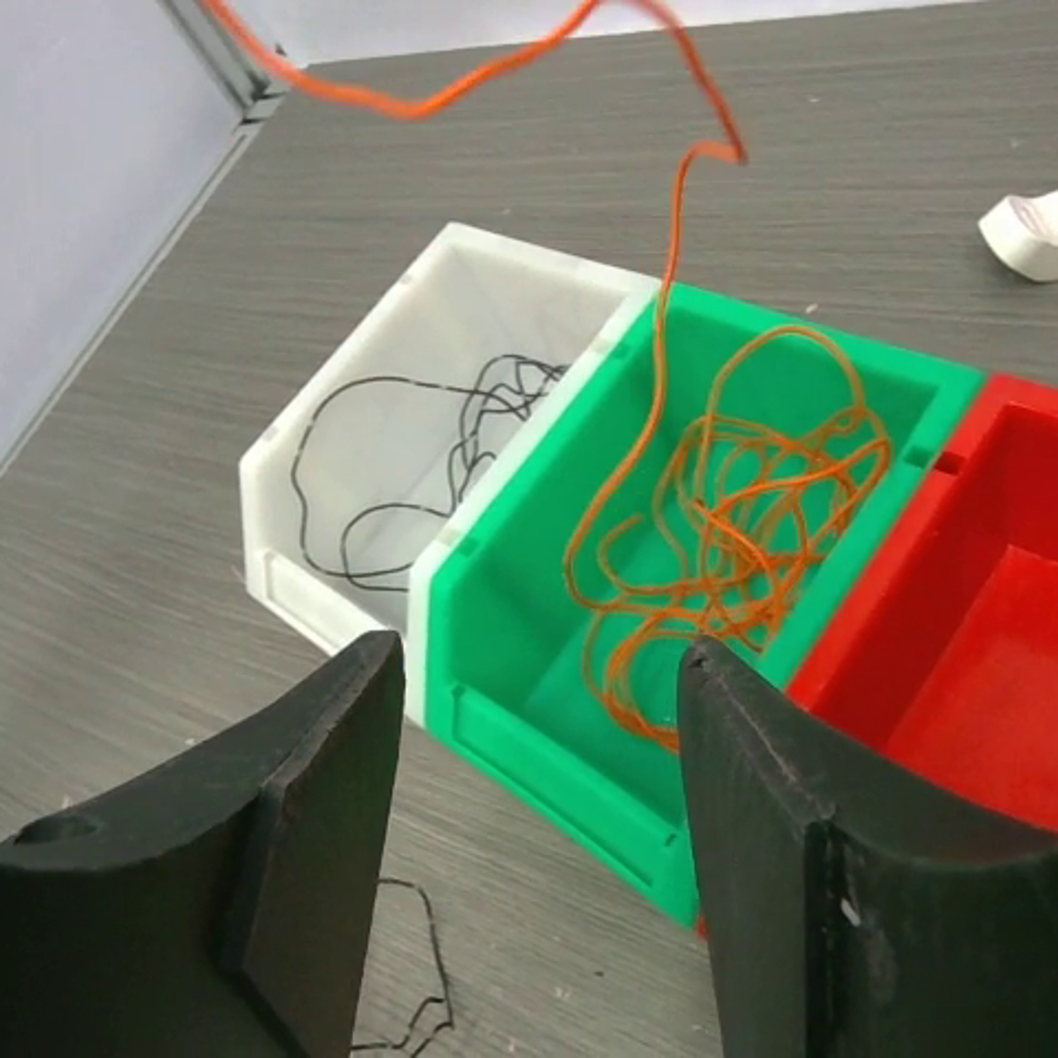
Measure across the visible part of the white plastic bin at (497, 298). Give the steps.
Real span ≈ 18.3 cm
Edges: (305, 636), (520, 244)
Span in pixels = √((520 - 305)² + (636 - 244)²) = 447 px
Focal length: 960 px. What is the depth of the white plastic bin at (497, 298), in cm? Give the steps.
Depth = focal length × real span / span in pixels = 960 × 18.3 / 447 = 39.3 cm
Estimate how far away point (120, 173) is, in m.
0.730
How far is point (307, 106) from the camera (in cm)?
70.3
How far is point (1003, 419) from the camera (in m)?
0.274
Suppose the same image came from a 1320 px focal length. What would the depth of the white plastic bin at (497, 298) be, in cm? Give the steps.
Depth = focal length × real span / span in pixels = 1320 × 18.3 / 447 = 54.0 cm
